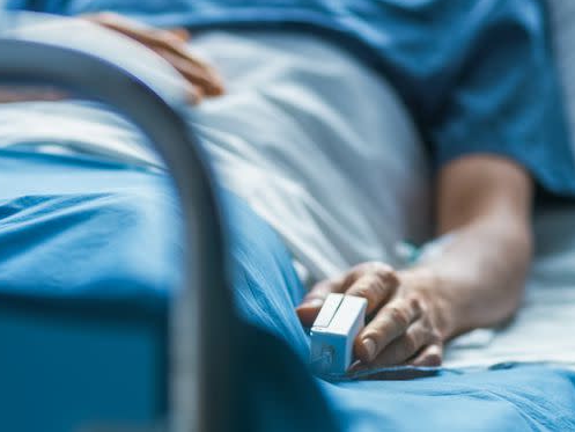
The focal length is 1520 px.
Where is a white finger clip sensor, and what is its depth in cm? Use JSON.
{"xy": [336, 334], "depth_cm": 99.5}
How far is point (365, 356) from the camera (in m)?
1.023
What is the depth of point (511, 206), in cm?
140.9
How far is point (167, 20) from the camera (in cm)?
145.4
